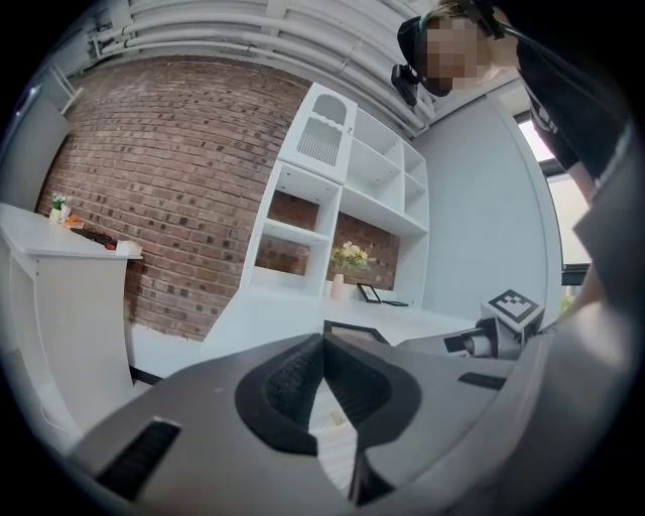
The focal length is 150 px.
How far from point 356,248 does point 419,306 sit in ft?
1.840

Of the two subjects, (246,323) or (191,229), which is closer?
(246,323)

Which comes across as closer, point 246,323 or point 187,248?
point 246,323

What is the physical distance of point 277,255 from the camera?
0.799m

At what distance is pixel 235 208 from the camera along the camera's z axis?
0.717 metres

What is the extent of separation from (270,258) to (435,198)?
1467 mm

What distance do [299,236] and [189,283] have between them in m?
0.607

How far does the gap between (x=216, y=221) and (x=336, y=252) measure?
656mm

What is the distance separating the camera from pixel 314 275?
0.634m

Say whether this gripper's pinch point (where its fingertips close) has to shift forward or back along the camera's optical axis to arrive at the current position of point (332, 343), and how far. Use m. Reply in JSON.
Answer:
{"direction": "back", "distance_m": 0.017}

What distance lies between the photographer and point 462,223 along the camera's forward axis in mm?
913

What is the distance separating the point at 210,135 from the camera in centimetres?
63.5

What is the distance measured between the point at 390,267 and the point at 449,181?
958 millimetres

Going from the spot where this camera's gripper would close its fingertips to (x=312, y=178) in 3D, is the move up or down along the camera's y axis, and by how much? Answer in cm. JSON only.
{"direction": "up", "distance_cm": 37.5}

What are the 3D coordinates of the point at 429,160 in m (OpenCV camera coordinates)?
(1.123, -1.001, 1.241)

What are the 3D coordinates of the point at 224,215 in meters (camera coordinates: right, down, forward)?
(-0.507, -0.212, 0.693)

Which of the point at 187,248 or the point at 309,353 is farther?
the point at 187,248

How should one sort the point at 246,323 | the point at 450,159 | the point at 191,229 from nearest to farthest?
the point at 246,323 < the point at 191,229 < the point at 450,159

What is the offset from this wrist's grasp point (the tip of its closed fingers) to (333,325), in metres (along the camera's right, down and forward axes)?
(0.013, 0.080, 0.169)

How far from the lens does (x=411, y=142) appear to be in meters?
1.455

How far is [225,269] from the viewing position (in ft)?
2.265

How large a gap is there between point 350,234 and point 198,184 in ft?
3.115

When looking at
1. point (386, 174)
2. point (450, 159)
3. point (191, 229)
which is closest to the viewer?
point (191, 229)

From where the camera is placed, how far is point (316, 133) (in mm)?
576

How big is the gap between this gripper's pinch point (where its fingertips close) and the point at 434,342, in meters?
0.126

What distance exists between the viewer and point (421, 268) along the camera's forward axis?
0.879 meters

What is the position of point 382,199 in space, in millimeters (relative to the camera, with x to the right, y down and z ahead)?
(398, -380, 935)
